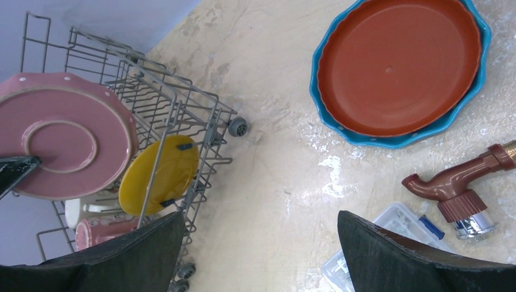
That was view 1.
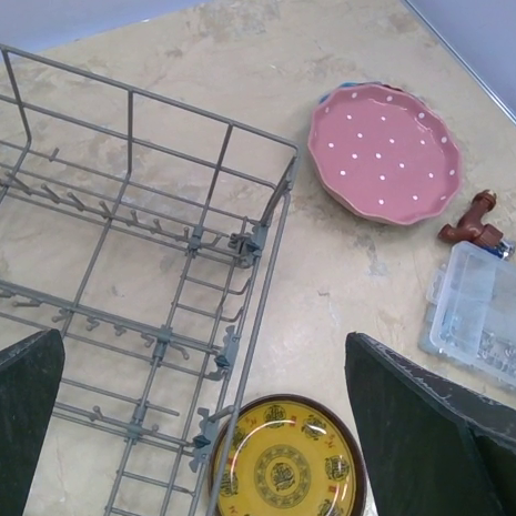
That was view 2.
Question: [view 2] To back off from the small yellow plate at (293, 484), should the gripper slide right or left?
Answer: left

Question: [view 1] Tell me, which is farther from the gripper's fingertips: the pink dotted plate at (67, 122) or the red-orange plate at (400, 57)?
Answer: pink dotted plate

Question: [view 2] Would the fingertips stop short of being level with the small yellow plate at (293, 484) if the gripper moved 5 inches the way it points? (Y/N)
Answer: N

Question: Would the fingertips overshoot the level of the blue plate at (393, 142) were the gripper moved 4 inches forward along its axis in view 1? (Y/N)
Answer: N

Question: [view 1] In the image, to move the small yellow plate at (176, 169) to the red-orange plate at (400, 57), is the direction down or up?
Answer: up

